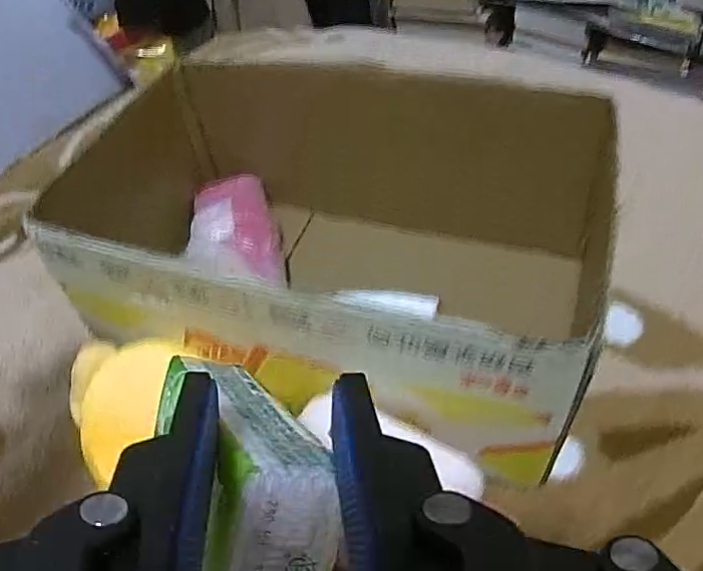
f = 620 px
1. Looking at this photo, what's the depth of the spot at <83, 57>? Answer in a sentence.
The spot at <83, 57> appears at a camera distance of 1.252 meters.
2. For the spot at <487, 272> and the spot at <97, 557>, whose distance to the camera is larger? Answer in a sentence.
Comparing how far the spot at <487, 272> and the spot at <97, 557> are from the camera, the farther is the spot at <487, 272>.
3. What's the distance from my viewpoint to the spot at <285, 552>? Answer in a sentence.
The spot at <285, 552> is at a depth of 0.099 meters.
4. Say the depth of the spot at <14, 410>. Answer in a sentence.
Seen from the camera, the spot at <14, 410> lies at a depth of 0.315 meters.
